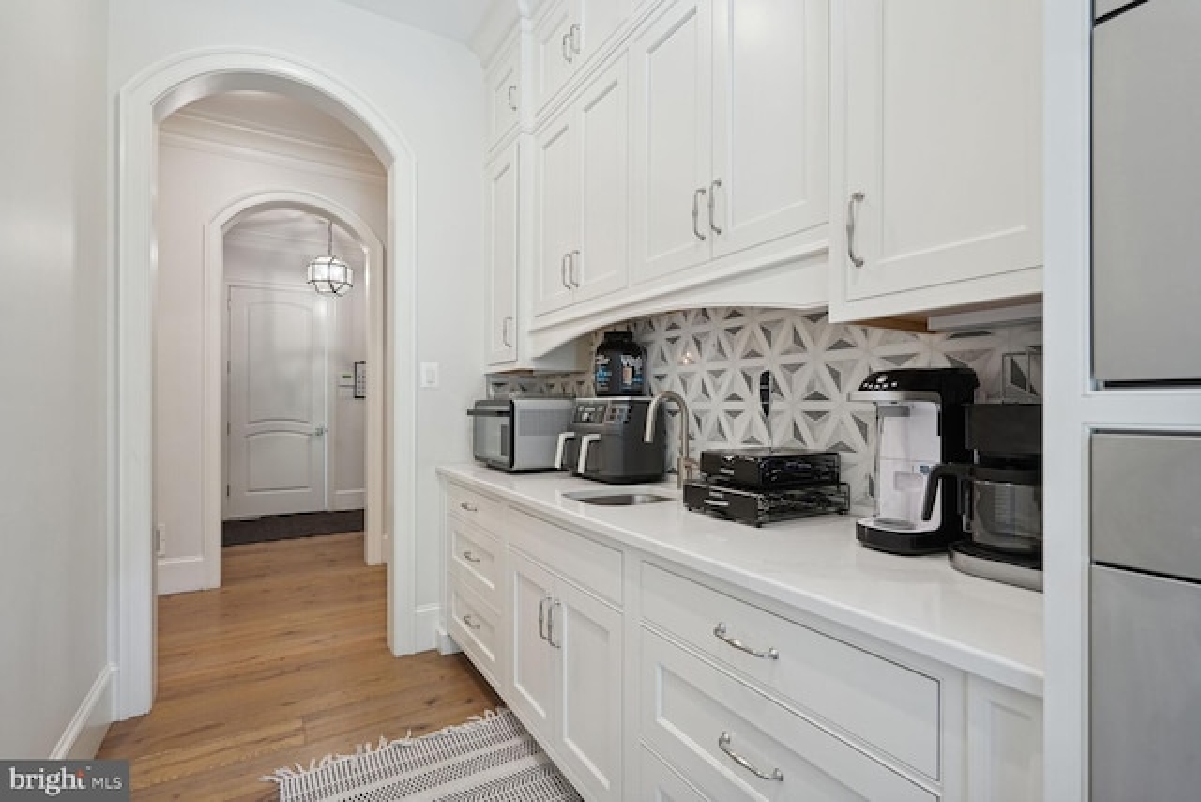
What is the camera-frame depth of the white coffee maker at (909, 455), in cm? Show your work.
Edges: (915, 367), (915, 556)
Actual span across the line of sight: about 35.9 cm
Span in pixels = 556 - 367 = 189 px
Focal length: about 600 px
Depth = focal length * actual span / span in pixels = 600 * 35.9 / 189 = 114.0 cm
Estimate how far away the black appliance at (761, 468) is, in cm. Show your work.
Edges: (699, 468), (841, 468)
Actual span across the line of sight: about 34.3 cm
Span in pixels = 841 - 699 = 142 px
Depth = focal length * actual span / span in pixels = 600 * 34.3 / 142 = 144.9 cm
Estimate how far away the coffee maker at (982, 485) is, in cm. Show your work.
Edges: (987, 402), (987, 580)
Actual span across the line of sight: about 28.3 cm
Span in pixels = 580 - 402 = 178 px
Depth = focal length * actual span / span in pixels = 600 * 28.3 / 178 = 95.4 cm
